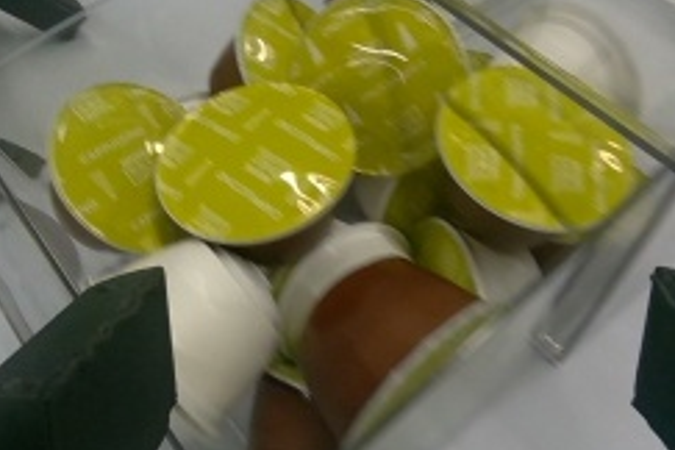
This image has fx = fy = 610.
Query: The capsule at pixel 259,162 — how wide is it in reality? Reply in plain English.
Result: My estimate is 5.3 centimeters.
